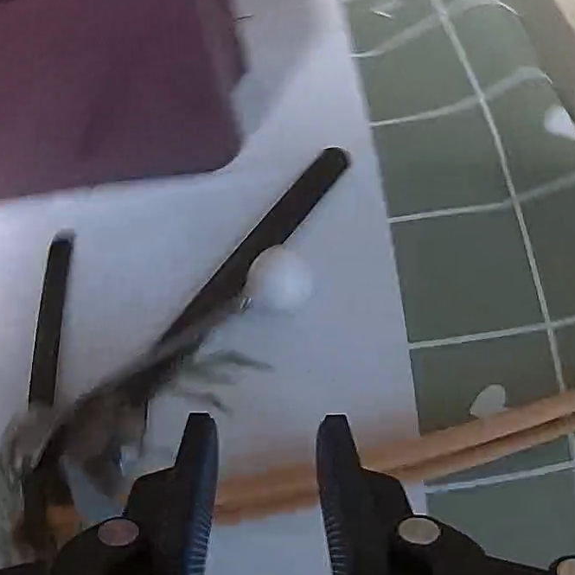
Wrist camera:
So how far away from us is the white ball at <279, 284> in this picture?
I'd say 18.6 centimetres.

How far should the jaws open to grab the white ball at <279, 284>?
The white ball at <279, 284>: about 2.3 centimetres.

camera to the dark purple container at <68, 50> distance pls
I'd say 15.4 centimetres.

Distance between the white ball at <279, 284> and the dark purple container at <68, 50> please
approx 10.9 centimetres

